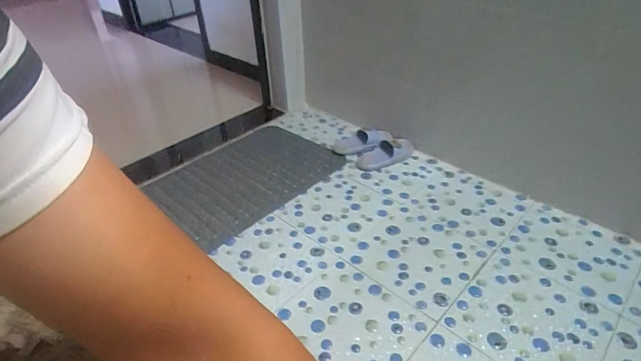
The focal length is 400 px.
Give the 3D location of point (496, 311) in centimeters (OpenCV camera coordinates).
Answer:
(41.7, 31.0, 96.1)

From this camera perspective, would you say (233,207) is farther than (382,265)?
Yes

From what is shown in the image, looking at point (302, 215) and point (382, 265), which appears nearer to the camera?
point (382, 265)

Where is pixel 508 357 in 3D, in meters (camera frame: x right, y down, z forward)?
(0.402, 0.377, 0.863)

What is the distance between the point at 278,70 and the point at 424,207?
752 millimetres

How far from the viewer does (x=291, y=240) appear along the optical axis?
1.15 metres

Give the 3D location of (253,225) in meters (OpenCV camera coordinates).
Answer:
(-0.201, 0.135, 1.224)

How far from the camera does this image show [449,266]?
1074 mm

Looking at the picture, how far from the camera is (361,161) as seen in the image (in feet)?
4.88

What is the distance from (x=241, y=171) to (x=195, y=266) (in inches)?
47.24

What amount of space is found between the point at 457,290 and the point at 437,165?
563mm

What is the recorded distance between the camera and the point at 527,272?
41.57 inches

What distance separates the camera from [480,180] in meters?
1.40

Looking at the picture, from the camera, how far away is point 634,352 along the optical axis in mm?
873

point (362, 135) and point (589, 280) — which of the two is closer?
point (589, 280)

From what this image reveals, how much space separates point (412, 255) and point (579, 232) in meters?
0.53

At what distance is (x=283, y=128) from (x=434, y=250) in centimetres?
84.1

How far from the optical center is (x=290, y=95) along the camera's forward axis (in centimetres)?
160.2

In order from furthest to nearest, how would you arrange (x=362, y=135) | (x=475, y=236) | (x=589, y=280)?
(x=362, y=135), (x=475, y=236), (x=589, y=280)

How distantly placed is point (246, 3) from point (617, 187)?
1484mm

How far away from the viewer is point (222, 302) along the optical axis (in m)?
0.26

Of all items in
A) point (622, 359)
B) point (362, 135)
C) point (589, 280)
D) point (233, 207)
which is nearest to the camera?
point (622, 359)

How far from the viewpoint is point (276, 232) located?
1.19m
